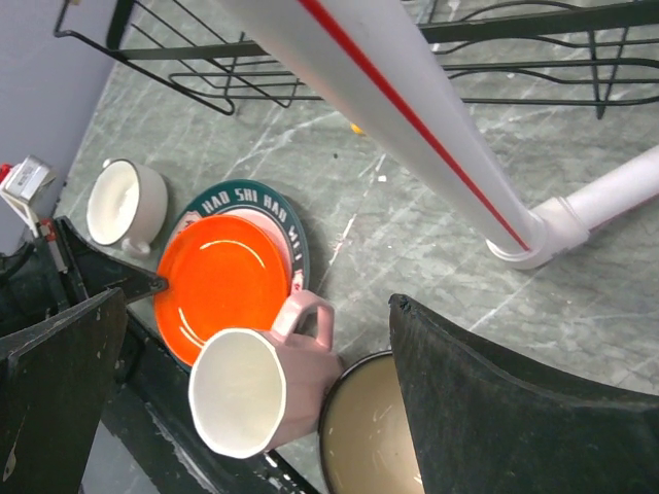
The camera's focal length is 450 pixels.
Query: Ignoring the half of the frame that the orange-red dish at (222, 268) is missing from, which half remains to look at, left or right?
[a] left
[b] right
Result: a
Query: If only the right half of the picture were blacked out, would the orange-red dish at (222, 268) be mostly blacked out too?
[a] no
[b] yes
Result: a
